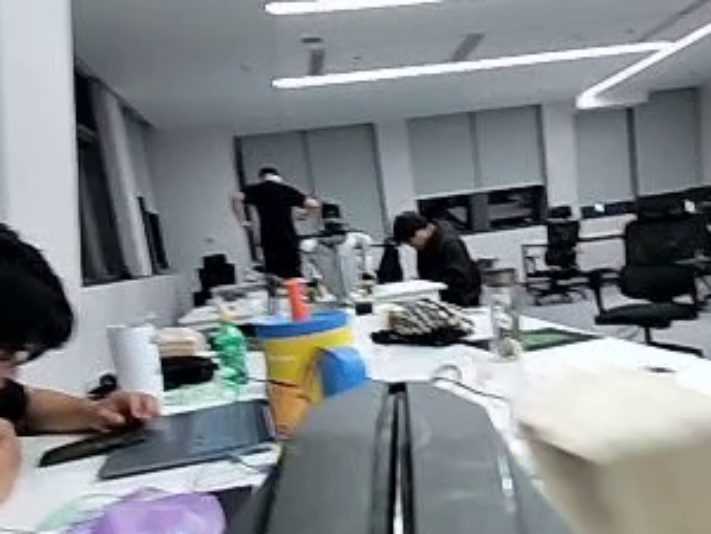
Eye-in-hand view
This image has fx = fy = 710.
> What is the distance between the camera and pixel (463, 525)? Give it in meters.
It's about 0.064 m away.
> I want to know how far pixel (382, 487) is from the camera. Give it in meters.
Maybe 0.071 m.
> At what distance from the camera does pixel (432, 404) appear? Give it in meters.
0.085 m.
> Pixel (356, 492) and pixel (72, 480): which of them is farther from the lens?
Pixel (72, 480) is the farther one.
> How far back from the lens is pixel (340, 466)? Give it in meters.
The depth is 0.074 m.
> Measure the straight-line distance from pixel (432, 404) to pixel (482, 463). Give it in meters.
roughly 0.013 m
